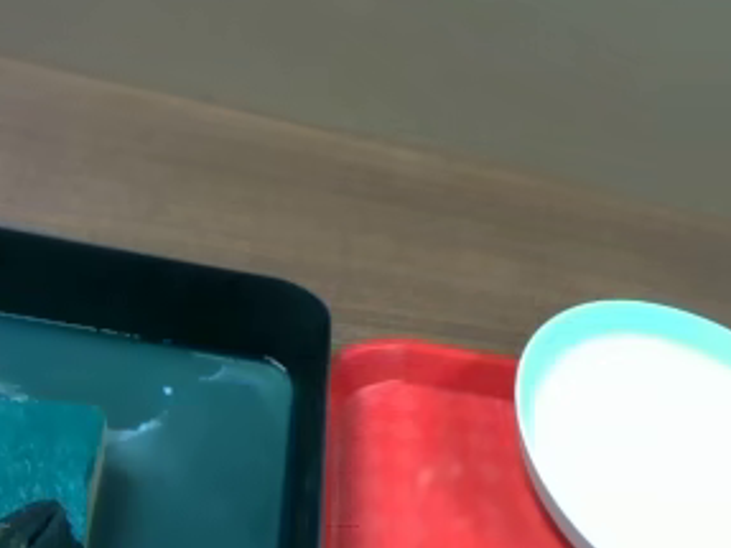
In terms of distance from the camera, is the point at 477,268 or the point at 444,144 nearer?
the point at 477,268

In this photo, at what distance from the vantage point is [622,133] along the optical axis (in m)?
0.627

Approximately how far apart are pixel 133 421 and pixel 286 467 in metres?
0.061

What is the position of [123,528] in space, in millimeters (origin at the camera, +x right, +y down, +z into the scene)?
(-79, 85, 295)

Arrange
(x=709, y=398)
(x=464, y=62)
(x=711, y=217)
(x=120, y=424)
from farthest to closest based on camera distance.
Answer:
(x=711, y=217) > (x=464, y=62) > (x=709, y=398) > (x=120, y=424)

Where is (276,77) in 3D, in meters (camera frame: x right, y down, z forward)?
(-0.061, -0.140, 0.604)

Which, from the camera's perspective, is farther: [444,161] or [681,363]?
[444,161]

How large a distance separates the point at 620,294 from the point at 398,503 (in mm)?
252

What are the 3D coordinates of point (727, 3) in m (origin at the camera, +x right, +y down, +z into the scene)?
(0.265, -0.199, 0.568)

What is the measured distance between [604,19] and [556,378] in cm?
31.0

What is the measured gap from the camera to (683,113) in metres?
0.617

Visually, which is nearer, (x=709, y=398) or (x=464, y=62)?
(x=709, y=398)

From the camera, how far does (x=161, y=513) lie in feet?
0.994

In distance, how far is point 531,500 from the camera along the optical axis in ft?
1.132

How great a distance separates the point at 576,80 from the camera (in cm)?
60.3

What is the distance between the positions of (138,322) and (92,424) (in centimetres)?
8.5

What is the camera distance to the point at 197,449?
1.084 ft

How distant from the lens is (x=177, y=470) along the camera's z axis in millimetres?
320

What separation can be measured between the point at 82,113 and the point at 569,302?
1.067ft

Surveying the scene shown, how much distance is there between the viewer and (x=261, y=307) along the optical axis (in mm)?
370

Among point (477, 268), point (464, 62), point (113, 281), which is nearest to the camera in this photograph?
point (113, 281)

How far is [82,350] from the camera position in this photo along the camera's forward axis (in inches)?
14.30

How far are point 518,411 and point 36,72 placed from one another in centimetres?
40.9
